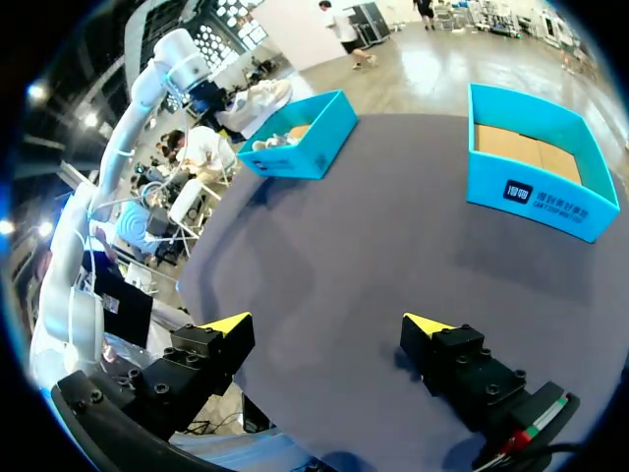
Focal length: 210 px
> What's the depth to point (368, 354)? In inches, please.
Estimated at 13.3 in.
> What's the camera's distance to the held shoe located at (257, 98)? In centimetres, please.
I'd estimate 46.5 cm.
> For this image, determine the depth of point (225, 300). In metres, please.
About 0.586 m.
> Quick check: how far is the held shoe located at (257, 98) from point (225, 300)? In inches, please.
Somewhere around 24.6 in.
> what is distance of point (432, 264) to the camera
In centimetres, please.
About 35.5 cm.
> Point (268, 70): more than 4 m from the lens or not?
yes
